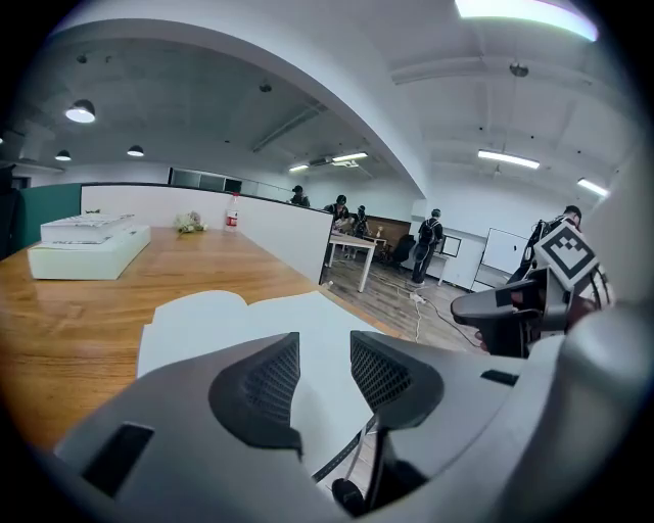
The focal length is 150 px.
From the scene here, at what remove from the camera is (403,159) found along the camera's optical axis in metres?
2.293

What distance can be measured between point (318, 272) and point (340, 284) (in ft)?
3.187

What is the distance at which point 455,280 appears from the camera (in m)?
3.170

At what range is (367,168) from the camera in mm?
4632

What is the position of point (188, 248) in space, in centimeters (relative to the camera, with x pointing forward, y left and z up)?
(38.8, 42.3, 2.8)

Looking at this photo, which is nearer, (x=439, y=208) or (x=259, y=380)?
(x=259, y=380)

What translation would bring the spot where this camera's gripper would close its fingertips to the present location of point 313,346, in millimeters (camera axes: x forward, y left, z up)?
(61, 22, -54)

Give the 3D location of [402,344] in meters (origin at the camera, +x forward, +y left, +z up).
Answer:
(0.077, -0.045, -0.051)

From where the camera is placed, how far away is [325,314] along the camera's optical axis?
0.247 m

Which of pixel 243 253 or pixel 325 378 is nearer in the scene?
pixel 325 378

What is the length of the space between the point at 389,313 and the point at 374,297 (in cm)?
39.7

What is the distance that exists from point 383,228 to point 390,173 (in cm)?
183.6

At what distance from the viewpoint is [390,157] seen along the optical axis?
2.207 metres

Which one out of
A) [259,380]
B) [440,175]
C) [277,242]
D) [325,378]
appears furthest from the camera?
[440,175]

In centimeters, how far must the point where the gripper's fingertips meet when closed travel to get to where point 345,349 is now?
9.3

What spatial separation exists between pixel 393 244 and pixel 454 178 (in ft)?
8.252

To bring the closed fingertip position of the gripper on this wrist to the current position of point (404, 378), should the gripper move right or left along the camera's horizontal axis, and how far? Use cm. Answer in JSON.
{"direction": "right", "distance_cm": 2.9}

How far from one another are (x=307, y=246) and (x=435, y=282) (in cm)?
366.2

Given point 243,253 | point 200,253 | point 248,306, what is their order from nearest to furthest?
point 248,306
point 200,253
point 243,253

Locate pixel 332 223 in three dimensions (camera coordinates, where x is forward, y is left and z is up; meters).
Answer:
(1.406, -0.073, 0.320)

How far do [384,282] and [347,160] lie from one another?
12.147ft

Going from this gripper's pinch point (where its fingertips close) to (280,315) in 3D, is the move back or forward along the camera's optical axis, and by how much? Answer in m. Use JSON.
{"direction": "forward", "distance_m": 0.107}

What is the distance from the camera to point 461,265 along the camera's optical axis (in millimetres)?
3078

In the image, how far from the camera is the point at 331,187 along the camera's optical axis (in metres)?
5.563

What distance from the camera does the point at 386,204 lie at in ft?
14.808

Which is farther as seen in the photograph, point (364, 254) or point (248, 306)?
point (364, 254)

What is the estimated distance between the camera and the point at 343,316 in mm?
251
